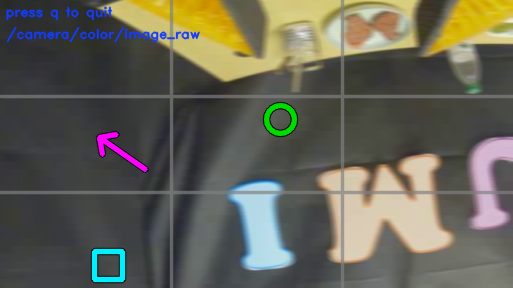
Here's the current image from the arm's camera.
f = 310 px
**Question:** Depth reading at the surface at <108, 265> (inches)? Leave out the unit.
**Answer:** 35.8

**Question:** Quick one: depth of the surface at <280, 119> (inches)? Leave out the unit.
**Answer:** 39.8

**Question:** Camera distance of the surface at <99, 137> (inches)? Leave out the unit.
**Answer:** 39.2

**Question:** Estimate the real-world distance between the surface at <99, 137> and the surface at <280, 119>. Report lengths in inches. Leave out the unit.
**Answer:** 24.7

